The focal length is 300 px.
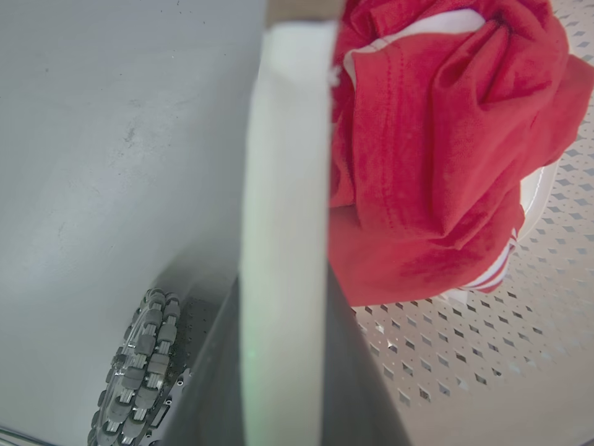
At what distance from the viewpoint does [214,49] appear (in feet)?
1.213

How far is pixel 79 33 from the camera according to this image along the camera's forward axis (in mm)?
335

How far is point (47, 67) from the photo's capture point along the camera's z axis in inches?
13.03

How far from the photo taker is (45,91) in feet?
1.089

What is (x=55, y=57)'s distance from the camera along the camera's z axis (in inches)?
13.03
